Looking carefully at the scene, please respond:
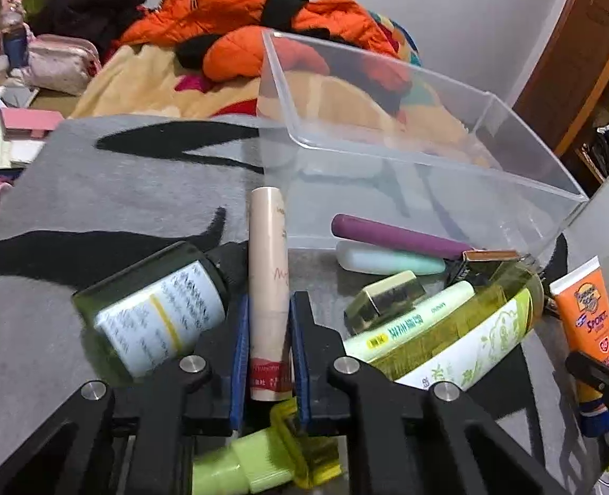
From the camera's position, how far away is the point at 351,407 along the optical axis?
2.81 inches

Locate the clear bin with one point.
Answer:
(404, 132)

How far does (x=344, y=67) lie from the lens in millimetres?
241

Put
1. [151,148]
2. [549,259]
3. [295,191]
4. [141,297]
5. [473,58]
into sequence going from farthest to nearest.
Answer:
[473,58], [549,259], [151,148], [295,191], [141,297]

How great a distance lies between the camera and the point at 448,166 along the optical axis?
0.142m

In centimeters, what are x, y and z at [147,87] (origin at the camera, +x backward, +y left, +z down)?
(-49.0, 28.2, -28.8)

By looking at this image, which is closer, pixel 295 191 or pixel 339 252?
pixel 295 191

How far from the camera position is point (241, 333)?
0.095 m

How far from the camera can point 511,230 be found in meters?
0.208

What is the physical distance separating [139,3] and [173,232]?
94.1 cm

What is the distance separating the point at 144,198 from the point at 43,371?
112 mm

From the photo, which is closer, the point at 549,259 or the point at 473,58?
the point at 549,259

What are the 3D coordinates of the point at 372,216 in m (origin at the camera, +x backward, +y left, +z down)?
(-0.167, -0.036, -0.016)

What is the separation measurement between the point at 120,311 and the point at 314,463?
0.084 meters

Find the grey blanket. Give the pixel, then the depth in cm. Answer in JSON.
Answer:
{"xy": [102, 207], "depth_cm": 15.8}

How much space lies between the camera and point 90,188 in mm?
164

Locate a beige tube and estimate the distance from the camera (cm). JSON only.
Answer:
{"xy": [267, 260], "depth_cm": 11.9}

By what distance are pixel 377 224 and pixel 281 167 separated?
5.7 centimetres

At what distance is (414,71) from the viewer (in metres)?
0.251

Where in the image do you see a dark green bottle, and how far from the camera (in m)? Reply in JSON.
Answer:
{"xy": [155, 307], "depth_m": 0.097}

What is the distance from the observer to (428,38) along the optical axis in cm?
161.4
